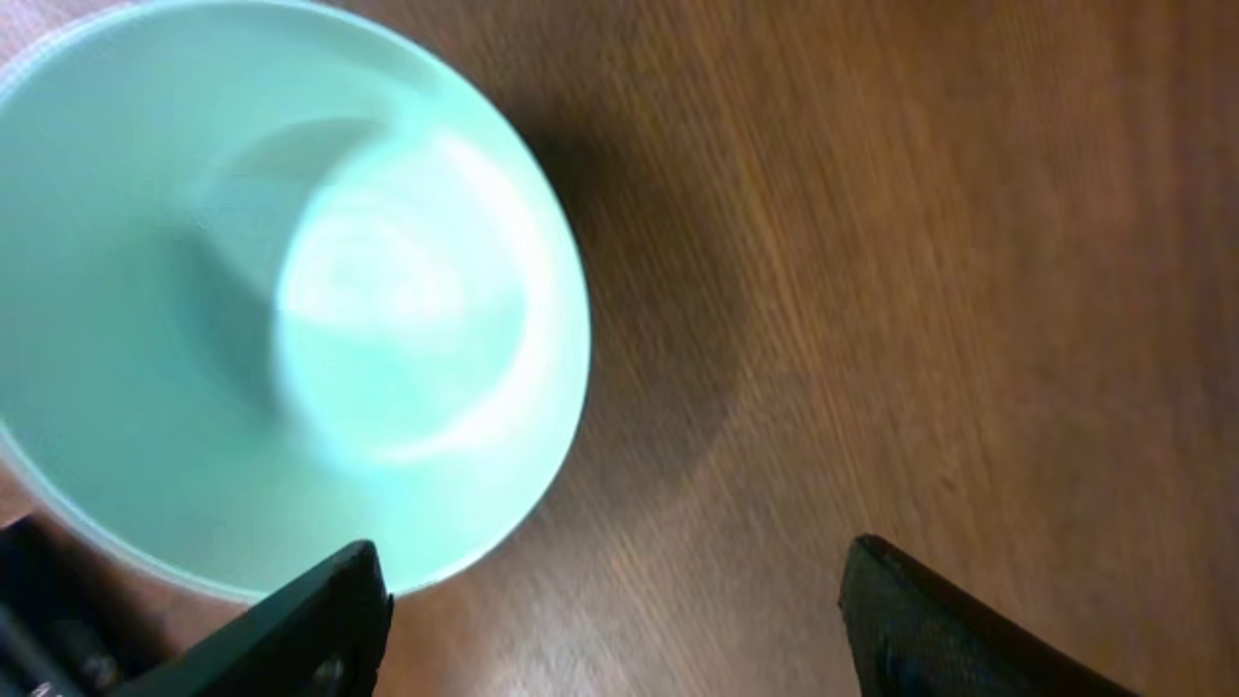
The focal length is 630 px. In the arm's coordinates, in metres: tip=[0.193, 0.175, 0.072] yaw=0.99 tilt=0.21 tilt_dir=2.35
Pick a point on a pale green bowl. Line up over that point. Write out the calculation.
Pale green bowl: at (295, 306)
Where the gripper would land: (604, 396)
Gap right in the picture ≈ -0.081 m
Gap up in the picture ≈ 0.026 m
Picture right, in the arm's axes = (cos(yaw), sin(yaw)) = (cos(0.99), sin(0.99)) = (0.549, 0.836)
Picture up, in the arm's axes = (-sin(yaw), cos(yaw)) = (-0.836, 0.549)
Move = gap right · picture right + gap up · picture up = -0.081 · (0.549, 0.836) + 0.026 · (-0.836, 0.549) = (-0.066, -0.053) m
New position = tip + move = (0.193, 0.175) + (-0.066, -0.053) = (0.127, 0.122) m
Length of the move = √((-0.066)² + (-0.053)²) = 0.085 m
Lined up before moving (within 0.02 m)? 0.085 ≥ 0.02, so no
